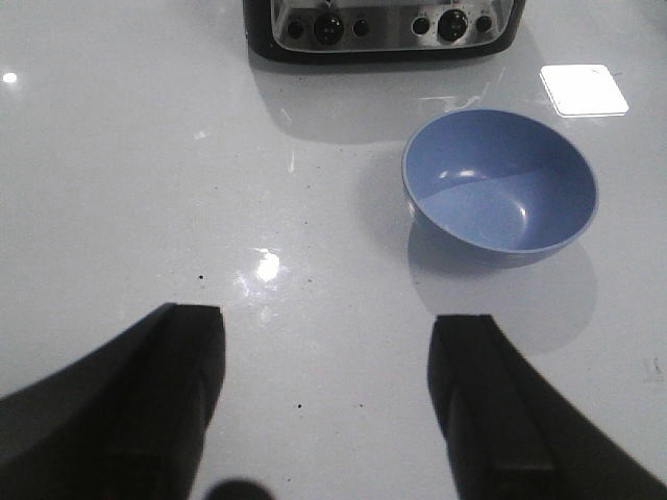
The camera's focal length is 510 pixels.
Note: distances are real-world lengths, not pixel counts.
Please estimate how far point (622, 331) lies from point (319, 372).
208 millimetres

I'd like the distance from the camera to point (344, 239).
391 millimetres

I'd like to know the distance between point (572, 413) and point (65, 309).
350 millimetres

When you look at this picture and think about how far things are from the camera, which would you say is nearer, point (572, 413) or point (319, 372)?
Point (572, 413)

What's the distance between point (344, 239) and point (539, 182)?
159 millimetres

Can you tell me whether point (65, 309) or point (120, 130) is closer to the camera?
Point (65, 309)

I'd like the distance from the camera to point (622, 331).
351 millimetres

